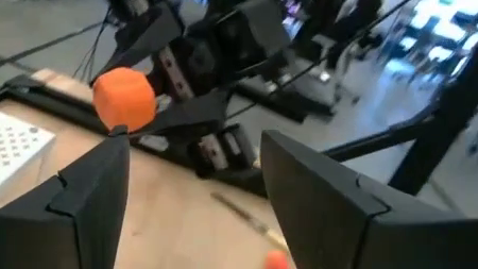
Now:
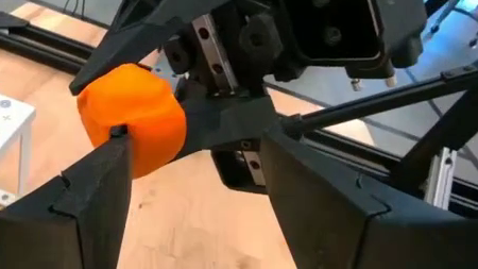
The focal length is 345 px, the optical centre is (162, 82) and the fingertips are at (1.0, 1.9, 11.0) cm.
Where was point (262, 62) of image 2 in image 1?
[205, 75]
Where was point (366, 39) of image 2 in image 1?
[259, 54]
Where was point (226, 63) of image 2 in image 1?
[184, 80]
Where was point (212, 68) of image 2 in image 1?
[176, 86]
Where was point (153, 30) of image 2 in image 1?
[133, 52]
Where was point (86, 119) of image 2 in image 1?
[99, 99]
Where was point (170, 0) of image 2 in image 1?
[143, 37]
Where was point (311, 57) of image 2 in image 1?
[236, 71]
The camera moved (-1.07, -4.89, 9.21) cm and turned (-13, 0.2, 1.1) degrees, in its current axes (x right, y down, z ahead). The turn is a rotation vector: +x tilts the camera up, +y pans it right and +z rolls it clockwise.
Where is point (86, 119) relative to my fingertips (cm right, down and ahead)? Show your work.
Same point in image 1: (99, 99)
Lens distortion: small
Without the rotation = (99, 99) rotated by (13, -0.2, -1.1) degrees = (96, 21)
Parallax in y = 21 − 119 = -98 px
Pixels from centre = 21 − 82 = -61 px
Depth = (focal length × move down − pixels from centre × move ahead) / parallax = (345 × (-4.89) − (-61) × 9.21) / (-98) = (-1687.05 − (-561.81)) / (-98) = -1125.24 / (-98) = 11.5 cm
Right of the camera = (x − centre x) × depth / focal length = (86 − 162) × 11.5 / 345 = -2.5 cm
Down from the camera = (y − centre y) × depth / focal length = (119 − 82) × 11.5 / 345 = 1.2 cm
From the fingertips = (right, down, depth) − fingertips = (-2.5, 1.2, 11.5) − (1.0, 1.9, 11.0) = (-3.5, -0.7, 0.5) cm
Between the fingers? maybe
